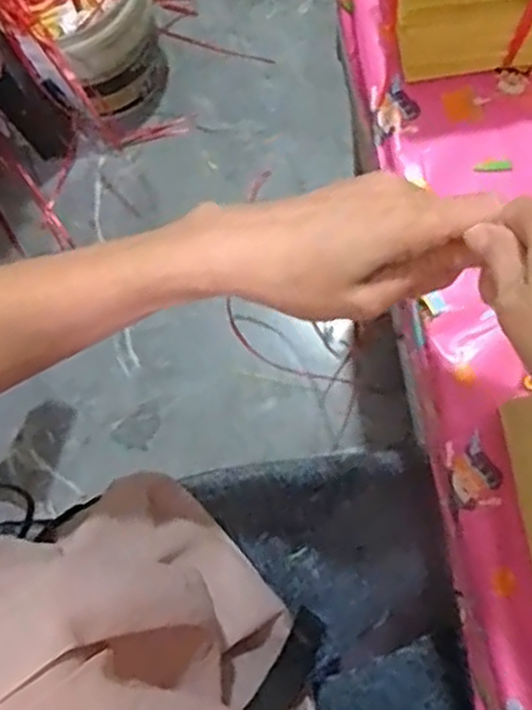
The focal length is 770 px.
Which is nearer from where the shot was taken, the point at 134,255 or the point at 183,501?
the point at 134,255

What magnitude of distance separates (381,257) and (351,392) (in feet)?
3.033

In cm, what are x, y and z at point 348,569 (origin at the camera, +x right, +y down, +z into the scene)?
(6.7, 16.8, 63.3)

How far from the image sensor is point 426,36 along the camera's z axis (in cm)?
46.1

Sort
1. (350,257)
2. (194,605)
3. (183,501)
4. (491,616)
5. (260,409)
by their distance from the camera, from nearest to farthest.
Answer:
1. (350,257)
2. (194,605)
3. (491,616)
4. (183,501)
5. (260,409)

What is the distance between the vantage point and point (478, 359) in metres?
0.480

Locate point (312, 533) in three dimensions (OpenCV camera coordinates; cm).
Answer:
(3.8, 13.8, 62.6)

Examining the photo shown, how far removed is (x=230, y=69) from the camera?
1346 mm

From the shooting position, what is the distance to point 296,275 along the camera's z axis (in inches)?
12.97

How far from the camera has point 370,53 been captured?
538 millimetres

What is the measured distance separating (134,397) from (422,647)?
68.7 cm

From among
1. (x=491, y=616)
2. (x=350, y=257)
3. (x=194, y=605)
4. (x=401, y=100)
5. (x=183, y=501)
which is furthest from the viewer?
(x=183, y=501)

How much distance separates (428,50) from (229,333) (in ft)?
2.680

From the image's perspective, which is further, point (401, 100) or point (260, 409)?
point (260, 409)

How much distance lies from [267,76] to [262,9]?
120 mm

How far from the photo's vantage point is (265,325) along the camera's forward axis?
1.286 m

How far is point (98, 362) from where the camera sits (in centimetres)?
127.0

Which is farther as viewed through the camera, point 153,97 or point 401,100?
point 153,97

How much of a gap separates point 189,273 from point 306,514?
34.3 centimetres

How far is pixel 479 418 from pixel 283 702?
0.703 ft

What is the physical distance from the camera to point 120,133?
52.71 inches

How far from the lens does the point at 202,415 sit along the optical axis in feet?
4.086

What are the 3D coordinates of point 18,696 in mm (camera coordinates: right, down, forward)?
(-73, 101, 251)
